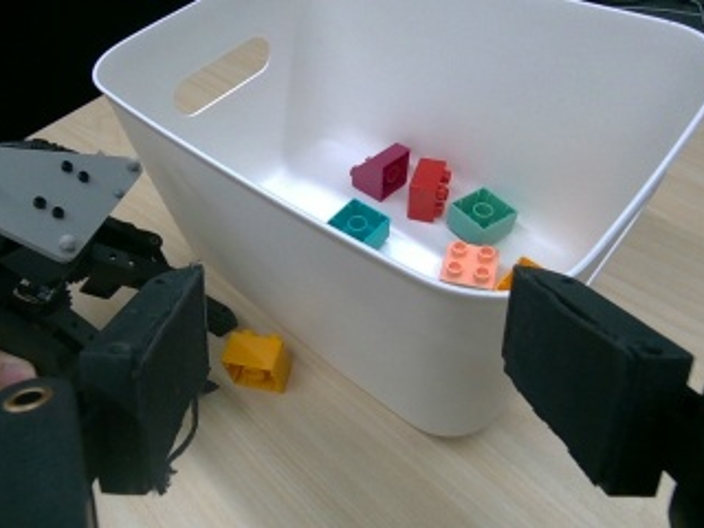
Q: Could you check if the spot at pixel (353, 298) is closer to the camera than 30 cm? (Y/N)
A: Y
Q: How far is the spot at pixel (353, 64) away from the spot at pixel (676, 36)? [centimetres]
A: 20
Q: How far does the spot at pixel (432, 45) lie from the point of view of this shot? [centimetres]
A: 30
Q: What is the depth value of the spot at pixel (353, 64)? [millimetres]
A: 346
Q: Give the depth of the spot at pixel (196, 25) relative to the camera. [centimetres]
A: 28
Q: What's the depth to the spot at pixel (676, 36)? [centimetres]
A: 22
